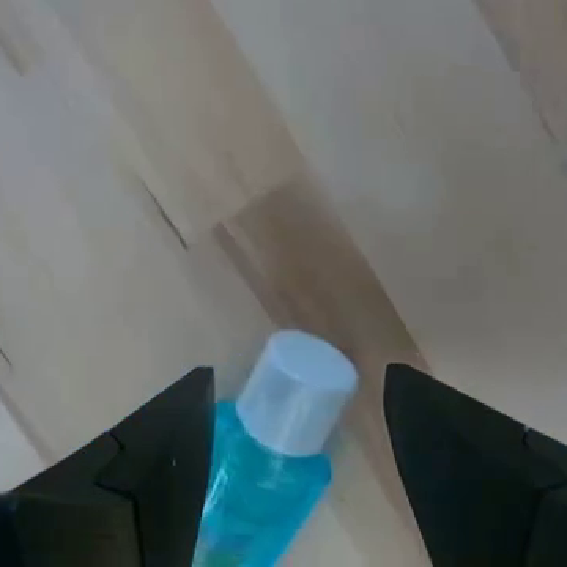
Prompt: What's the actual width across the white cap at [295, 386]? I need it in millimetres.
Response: 23 mm

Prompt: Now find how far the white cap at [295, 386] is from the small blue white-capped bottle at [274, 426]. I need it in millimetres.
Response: 11 mm

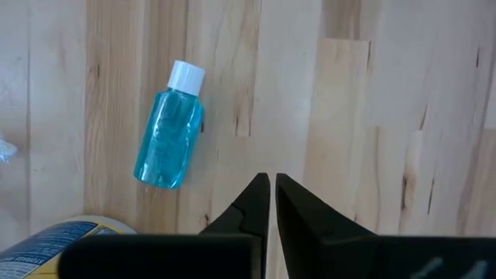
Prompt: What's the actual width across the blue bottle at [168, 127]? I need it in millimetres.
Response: 36 mm

